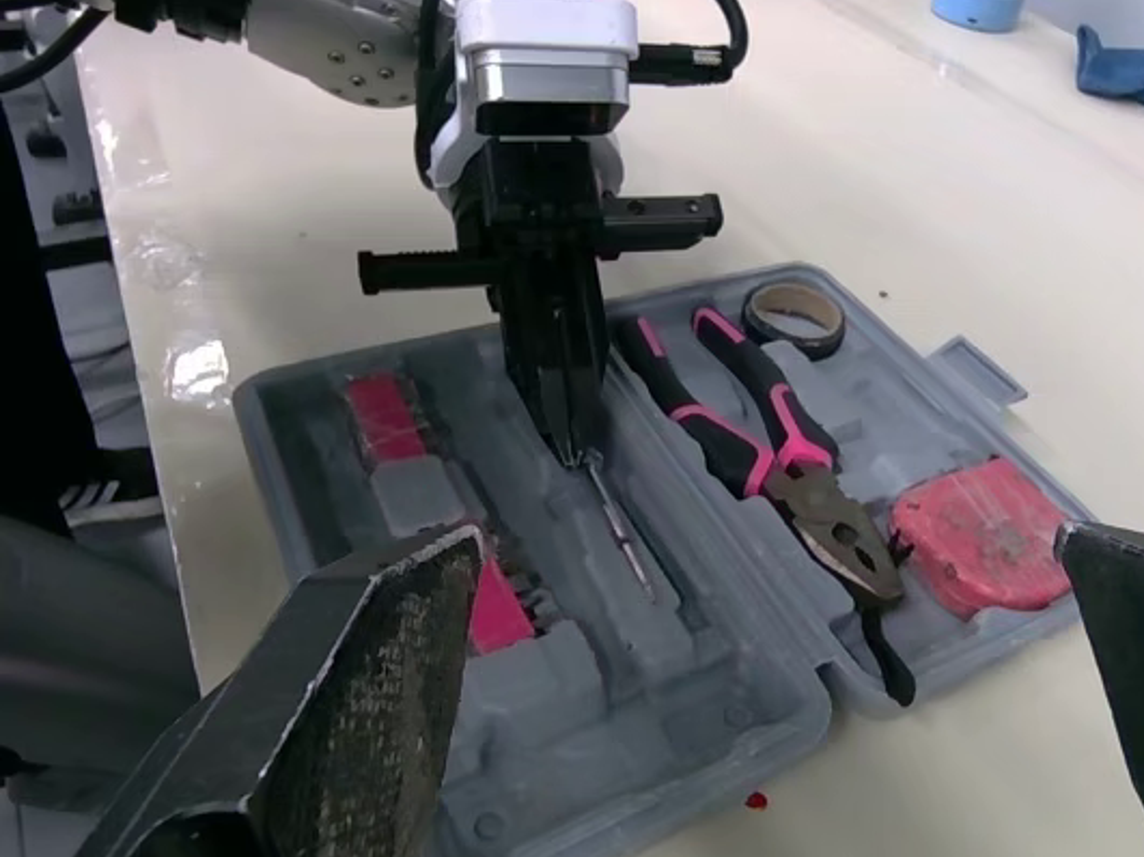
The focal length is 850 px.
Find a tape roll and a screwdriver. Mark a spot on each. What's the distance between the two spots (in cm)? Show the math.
Tape roll: at (772, 308), depth ≈ 36.1 cm
Screwdriver: at (591, 457), depth ≈ 28.9 cm
Offset in the image plane ≈ 9.6 cm
Depth offset = 36.1 − 28.9 = 7.2 cm
Distance = √(offset in the image plane² + depth offset²) = √(9.6² + 7.2²) = 12.0 cm
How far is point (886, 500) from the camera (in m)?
0.291
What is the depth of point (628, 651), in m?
0.240
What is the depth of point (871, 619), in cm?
25.3
